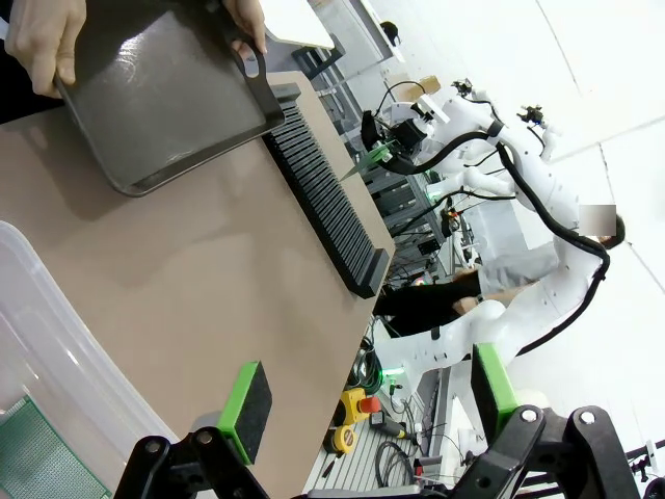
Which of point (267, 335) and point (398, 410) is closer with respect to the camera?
point (267, 335)

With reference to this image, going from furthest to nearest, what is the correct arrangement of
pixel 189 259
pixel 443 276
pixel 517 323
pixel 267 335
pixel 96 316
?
pixel 443 276 > pixel 517 323 > pixel 267 335 > pixel 189 259 > pixel 96 316

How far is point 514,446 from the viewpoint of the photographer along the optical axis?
0.260 ft

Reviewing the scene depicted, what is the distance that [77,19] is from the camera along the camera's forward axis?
25.3cm

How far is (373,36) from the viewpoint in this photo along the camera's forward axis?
2895mm

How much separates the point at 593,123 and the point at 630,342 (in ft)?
7.837

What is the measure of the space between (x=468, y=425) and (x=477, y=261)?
153.8 cm

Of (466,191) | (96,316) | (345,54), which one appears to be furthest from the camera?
(345,54)

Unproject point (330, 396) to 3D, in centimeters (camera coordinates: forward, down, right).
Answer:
(62.5, 24.5, -0.2)

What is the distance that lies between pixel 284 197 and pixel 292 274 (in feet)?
0.504

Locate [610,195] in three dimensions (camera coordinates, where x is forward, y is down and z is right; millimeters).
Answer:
(3615, -709, 3333)

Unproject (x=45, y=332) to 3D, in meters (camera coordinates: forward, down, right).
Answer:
(0.229, 0.060, -0.223)

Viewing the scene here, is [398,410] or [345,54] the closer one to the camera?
[398,410]

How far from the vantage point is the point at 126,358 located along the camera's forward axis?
337 millimetres

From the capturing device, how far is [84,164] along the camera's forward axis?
0.353 meters

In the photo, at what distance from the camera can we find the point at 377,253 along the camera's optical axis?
930 mm

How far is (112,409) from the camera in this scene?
250mm

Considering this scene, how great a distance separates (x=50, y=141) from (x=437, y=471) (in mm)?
1328

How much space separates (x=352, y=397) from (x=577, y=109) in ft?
13.508

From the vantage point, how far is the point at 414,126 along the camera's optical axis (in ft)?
2.400

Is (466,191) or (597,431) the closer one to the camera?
(597,431)

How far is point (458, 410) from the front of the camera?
132.5 centimetres

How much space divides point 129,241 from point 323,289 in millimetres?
400
